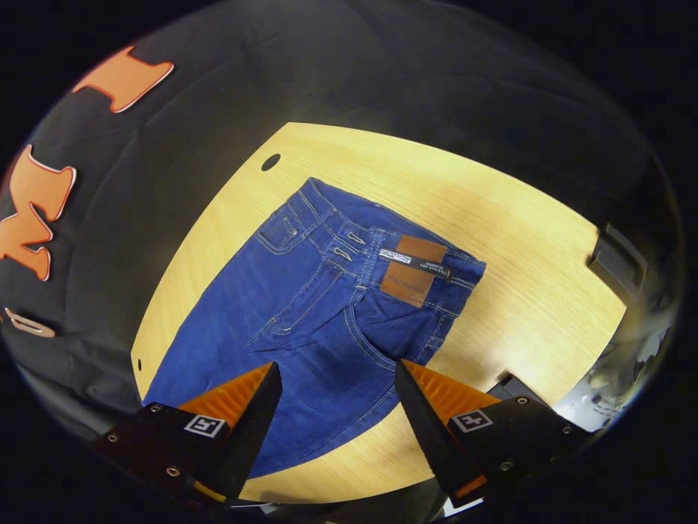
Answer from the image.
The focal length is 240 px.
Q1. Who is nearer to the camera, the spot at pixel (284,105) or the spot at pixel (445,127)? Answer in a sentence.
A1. The closer one is the spot at pixel (284,105).

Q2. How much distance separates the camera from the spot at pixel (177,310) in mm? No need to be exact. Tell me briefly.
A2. About 455 millimeters.

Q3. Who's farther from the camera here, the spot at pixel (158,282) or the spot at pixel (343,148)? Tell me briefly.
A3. Probably the spot at pixel (158,282).

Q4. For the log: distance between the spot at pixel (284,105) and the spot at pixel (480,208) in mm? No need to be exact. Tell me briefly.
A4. Estimated: 624 millimeters.

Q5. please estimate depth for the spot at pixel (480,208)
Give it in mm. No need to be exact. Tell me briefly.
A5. Close to 235 millimeters.

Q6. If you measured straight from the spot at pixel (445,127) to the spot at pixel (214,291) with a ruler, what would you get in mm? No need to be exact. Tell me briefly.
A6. ~868 millimeters

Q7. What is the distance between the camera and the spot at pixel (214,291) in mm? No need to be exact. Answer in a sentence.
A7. It's roughly 373 millimeters from the lens.

